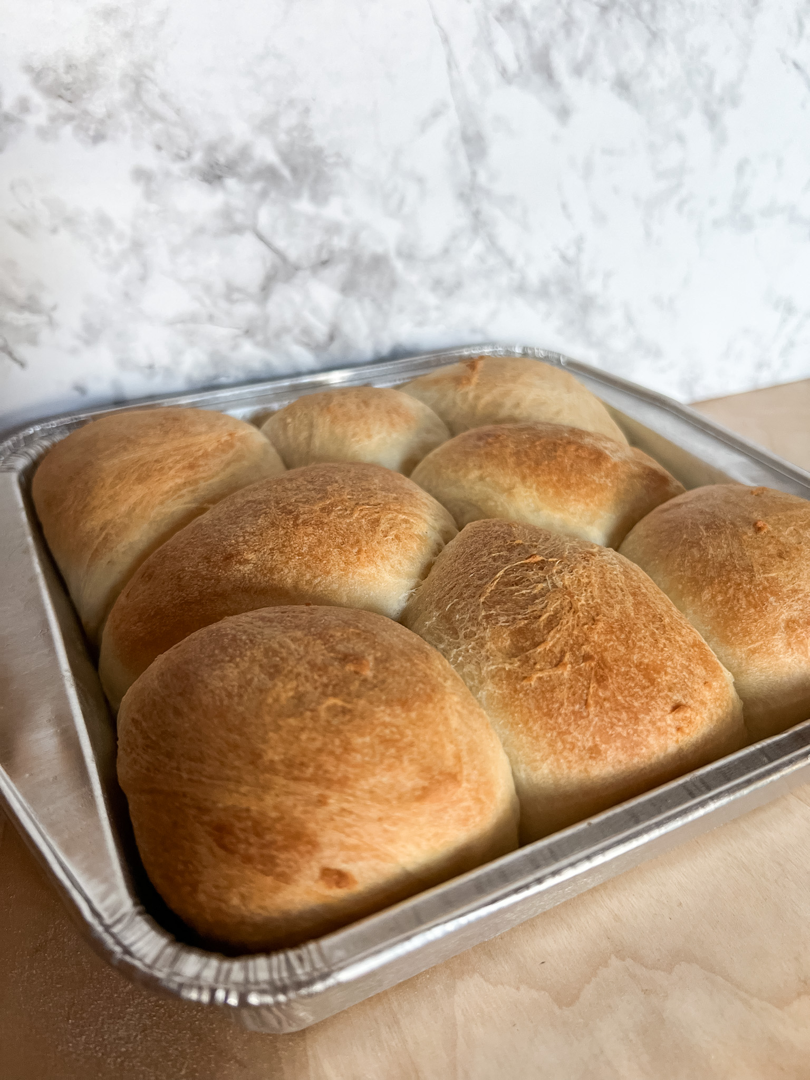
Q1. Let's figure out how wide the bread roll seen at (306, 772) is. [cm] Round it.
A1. approximately 8 centimeters

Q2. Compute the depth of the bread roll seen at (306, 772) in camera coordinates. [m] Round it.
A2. approximately 0.19 meters

